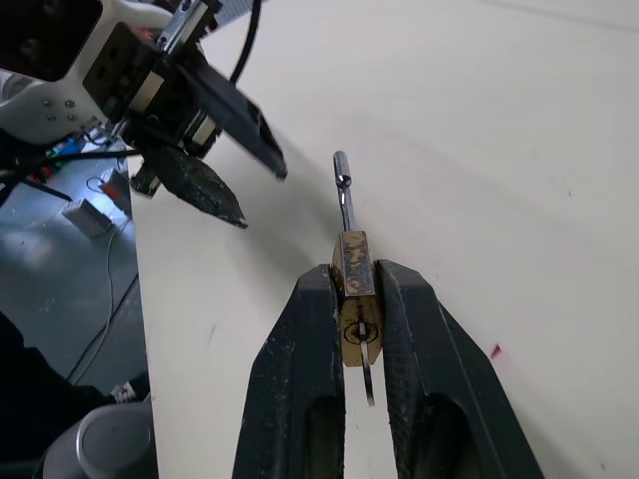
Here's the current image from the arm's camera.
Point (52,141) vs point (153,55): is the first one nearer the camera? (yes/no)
no

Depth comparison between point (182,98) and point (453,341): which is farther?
point (182,98)

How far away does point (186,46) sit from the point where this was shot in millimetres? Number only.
174

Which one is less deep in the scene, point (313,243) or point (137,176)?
point (137,176)

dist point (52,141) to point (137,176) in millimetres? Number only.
84

